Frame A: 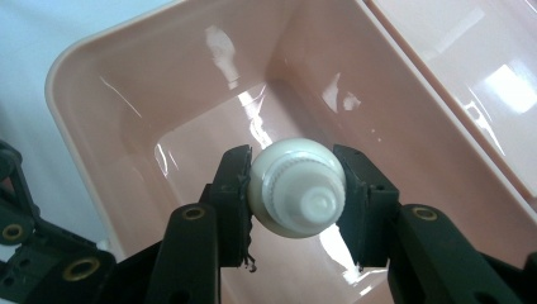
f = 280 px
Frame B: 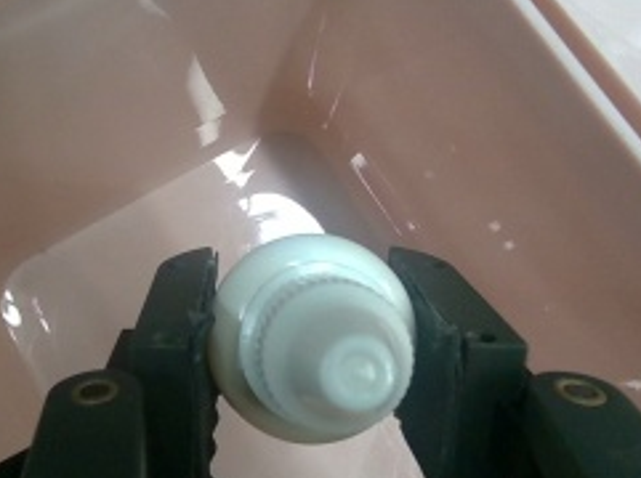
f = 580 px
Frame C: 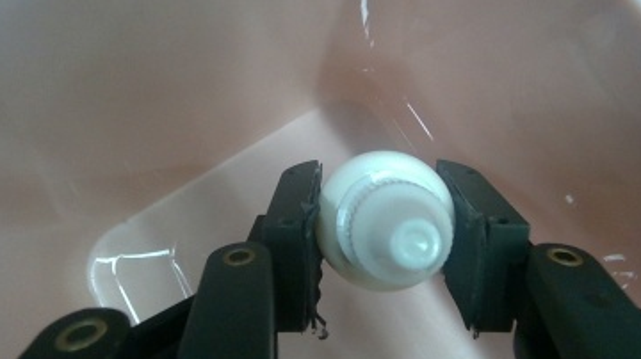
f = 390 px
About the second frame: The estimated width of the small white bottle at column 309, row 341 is 28 mm.
